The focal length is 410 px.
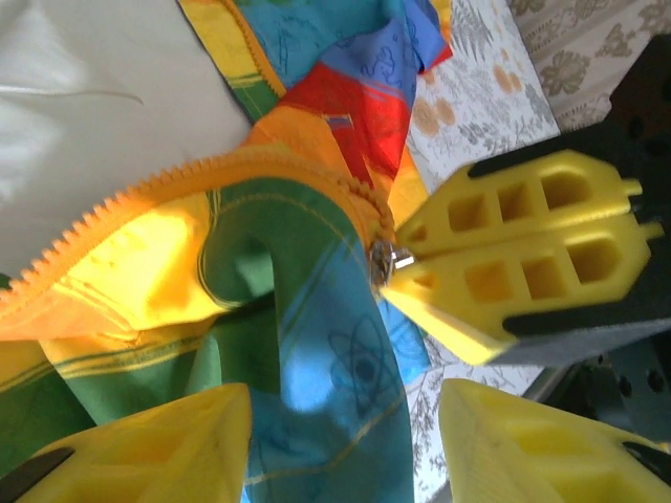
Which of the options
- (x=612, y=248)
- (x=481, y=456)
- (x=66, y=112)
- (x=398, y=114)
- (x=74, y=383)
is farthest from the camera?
(x=398, y=114)

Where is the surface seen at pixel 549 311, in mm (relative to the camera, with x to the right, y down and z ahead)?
(48, 13, 92)

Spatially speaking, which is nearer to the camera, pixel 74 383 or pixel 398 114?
pixel 74 383

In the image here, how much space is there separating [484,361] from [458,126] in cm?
34.2

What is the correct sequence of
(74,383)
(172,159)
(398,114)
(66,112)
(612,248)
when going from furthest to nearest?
(398,114) → (172,159) → (66,112) → (74,383) → (612,248)

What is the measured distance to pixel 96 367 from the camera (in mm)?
144

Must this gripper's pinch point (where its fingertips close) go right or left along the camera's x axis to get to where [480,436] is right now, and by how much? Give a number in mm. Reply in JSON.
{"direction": "right", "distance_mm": 22}

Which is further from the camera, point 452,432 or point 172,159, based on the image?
point 172,159

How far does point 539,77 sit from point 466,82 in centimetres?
25.6

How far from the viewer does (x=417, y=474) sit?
245 millimetres

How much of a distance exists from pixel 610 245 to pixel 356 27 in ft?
0.924

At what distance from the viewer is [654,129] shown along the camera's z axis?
4.12 inches

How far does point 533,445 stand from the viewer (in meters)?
0.073

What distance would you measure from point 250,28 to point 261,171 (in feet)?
0.611

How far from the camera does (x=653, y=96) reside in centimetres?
10.6

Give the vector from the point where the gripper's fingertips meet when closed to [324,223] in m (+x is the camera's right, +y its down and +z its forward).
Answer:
(-0.005, -0.041, 0.004)

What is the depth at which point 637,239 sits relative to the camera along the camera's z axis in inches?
3.55

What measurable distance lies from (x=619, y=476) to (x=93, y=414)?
156mm

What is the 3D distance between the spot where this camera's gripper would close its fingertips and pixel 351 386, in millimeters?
4

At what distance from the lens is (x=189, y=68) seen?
0.721ft

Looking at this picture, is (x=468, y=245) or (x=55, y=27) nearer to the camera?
(x=468, y=245)

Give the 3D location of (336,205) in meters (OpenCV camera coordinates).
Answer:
(-0.001, -0.011, 0.100)

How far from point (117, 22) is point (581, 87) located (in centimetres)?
64.0

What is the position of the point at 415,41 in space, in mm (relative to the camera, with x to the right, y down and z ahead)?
(64, -176, 339)

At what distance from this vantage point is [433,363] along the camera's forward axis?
0.921 ft

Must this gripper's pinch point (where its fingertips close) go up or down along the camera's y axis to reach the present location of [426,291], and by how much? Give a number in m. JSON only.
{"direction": "up", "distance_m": 0.024}

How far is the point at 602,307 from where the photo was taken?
88 mm
